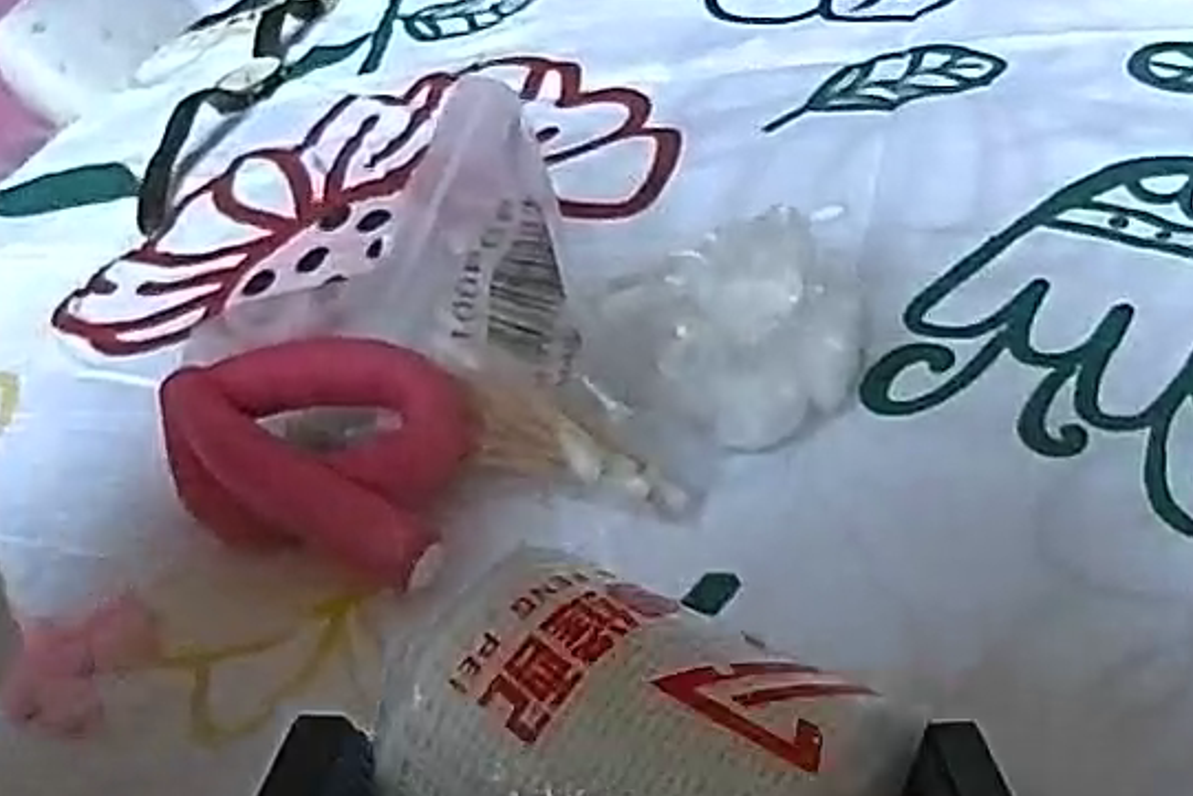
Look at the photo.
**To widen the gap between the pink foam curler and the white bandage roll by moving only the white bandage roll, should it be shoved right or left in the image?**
Right.

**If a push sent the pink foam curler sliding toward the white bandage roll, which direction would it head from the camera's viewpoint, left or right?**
Right.

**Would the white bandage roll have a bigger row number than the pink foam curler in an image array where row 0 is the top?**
Yes.

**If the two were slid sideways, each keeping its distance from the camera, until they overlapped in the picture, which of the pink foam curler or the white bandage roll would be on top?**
The white bandage roll.

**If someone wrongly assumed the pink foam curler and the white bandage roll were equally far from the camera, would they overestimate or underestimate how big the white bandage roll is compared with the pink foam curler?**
Overestimate.

